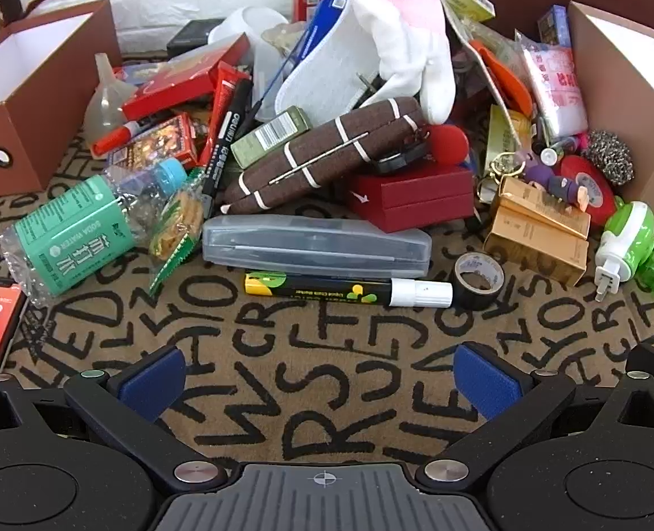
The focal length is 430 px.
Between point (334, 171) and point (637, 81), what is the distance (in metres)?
0.31

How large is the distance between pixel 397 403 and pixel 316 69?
258mm

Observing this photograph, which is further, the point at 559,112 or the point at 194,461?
the point at 559,112

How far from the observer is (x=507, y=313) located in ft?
0.92

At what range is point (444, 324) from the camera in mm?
274

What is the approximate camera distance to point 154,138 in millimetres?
355

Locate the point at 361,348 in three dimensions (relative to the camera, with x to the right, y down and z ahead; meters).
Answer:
(0.022, 0.052, 0.263)

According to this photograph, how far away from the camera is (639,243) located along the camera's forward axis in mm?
263

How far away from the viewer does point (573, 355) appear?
253mm

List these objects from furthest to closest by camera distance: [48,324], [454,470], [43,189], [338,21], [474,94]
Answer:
[474,94] > [43,189] > [338,21] > [48,324] > [454,470]

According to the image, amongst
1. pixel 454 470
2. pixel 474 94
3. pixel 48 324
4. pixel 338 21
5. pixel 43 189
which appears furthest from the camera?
pixel 474 94

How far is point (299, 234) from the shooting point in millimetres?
273

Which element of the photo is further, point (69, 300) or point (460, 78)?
point (460, 78)

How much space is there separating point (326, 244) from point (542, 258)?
0.539 ft

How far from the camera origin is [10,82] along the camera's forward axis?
45.3 cm

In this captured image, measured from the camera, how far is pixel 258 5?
0.52m

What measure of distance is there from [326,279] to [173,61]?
1.115 ft

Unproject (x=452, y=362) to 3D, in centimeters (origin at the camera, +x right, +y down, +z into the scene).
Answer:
(7.8, 6.1, 25.3)

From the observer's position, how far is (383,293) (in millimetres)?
276

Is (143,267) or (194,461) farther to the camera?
(143,267)

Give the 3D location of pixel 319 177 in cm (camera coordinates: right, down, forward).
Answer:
(-0.5, -6.0, 28.4)

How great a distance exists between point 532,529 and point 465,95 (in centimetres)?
42.0

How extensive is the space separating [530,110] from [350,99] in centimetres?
19.5
